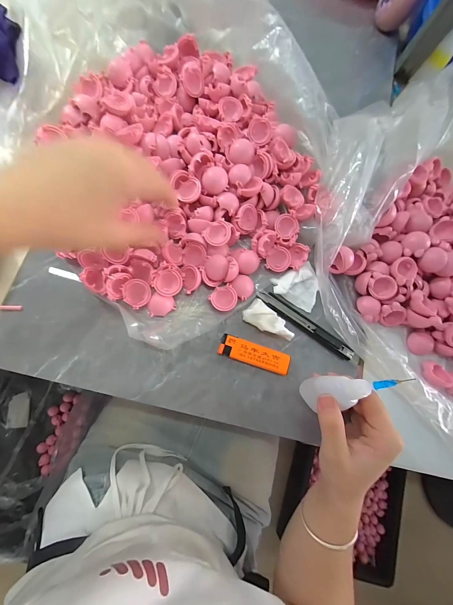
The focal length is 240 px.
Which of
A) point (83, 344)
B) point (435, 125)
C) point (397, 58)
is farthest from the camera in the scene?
point (397, 58)

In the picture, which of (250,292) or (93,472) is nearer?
(250,292)

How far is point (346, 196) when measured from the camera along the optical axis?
26.4 cm

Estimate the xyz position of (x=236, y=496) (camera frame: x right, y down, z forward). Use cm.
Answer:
(1.5, 30.1, 37.5)

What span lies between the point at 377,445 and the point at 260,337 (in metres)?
0.145

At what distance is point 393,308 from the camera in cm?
29.0

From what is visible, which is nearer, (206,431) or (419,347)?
(419,347)

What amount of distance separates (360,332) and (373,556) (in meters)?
1.192

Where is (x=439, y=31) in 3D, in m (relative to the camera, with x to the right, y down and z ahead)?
(0.309, -0.393, 0.352)

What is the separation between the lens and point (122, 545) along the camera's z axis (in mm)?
259

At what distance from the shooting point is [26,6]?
0.264 metres

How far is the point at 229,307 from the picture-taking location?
0.274 meters

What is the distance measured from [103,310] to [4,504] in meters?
0.852

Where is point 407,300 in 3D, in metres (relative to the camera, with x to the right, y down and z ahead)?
(0.221, -0.003, 0.296)

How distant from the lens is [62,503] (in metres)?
0.340

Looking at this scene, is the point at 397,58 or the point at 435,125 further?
the point at 397,58

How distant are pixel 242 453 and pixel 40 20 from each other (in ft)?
2.007

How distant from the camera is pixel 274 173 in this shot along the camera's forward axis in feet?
0.970

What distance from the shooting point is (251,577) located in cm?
34.5

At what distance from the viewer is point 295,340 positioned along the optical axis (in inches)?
11.40

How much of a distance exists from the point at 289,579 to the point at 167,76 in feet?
2.095

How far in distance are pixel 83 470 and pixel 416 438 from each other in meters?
0.466

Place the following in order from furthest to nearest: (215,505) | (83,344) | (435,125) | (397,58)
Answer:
(397,58)
(215,505)
(435,125)
(83,344)
